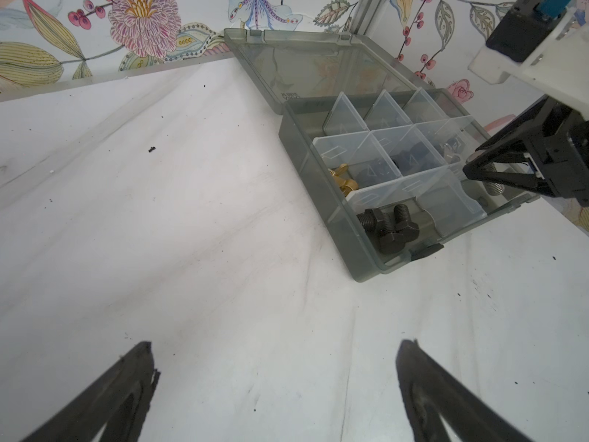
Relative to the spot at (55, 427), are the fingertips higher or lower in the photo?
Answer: higher
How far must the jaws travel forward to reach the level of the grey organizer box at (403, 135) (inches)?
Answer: 9.8 inches
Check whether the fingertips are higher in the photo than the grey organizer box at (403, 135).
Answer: no
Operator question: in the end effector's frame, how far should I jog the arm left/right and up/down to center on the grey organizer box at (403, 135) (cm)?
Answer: right by 15.5 centimetres; up by 3.2 centimetres
